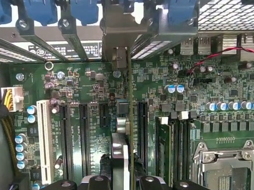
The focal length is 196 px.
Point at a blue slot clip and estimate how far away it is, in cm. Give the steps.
Pixel: (85, 2)
Opposite edges: (70, 4), (97, 2)
Size in the image = √((97 - 70)² + (4 - 2)²) = 27 px
Physical size ≈ 1.1 cm
Depth = focal length · physical size / size in the image = 196 · 1.1 / 27 = 8.0 cm
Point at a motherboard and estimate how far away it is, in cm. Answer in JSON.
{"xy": [200, 96], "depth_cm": 21.1}
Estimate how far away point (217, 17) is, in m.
0.135
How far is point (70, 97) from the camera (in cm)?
20.4
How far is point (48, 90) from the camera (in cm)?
20.2
